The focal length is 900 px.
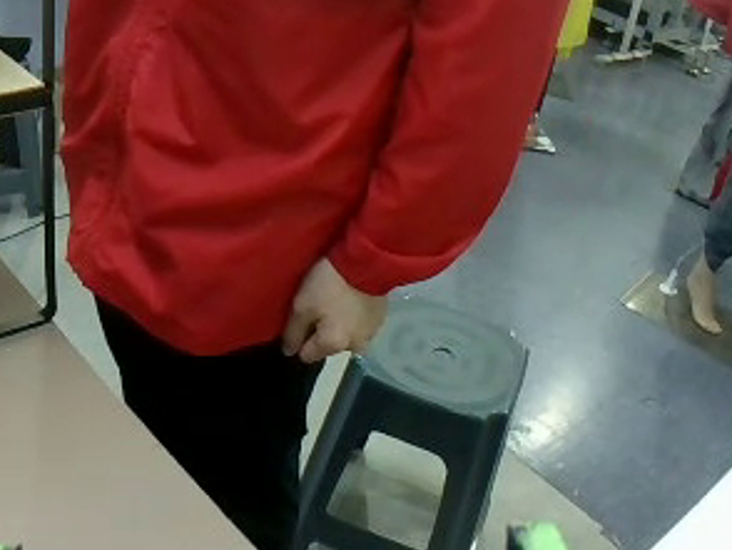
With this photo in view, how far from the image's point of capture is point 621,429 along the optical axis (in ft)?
6.418

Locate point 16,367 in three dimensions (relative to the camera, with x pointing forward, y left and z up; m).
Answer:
(0.509, 0.210, -0.056)

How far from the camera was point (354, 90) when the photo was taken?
1.918 feet

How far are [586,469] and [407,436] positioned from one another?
2.257 feet

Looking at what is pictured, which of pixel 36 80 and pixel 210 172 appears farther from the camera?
pixel 210 172

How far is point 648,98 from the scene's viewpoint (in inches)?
158.22

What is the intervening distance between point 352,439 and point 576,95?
112.49 inches

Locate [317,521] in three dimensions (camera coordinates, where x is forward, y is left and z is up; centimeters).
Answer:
(134.3, 6.9, -37.9)

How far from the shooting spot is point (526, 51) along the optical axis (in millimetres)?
545

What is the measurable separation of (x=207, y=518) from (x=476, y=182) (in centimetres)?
27.8

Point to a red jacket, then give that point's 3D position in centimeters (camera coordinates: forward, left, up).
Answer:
(327, 6), at (55.4, 2.2, 17.1)

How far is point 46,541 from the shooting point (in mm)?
407

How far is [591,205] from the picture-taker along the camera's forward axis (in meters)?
2.890

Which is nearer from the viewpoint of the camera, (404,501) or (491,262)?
(404,501)

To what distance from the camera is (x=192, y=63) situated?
1.916 feet

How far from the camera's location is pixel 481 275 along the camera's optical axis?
2385 mm

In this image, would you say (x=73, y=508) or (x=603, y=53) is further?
(x=603, y=53)

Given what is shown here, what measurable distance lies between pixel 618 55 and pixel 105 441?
14.147 ft
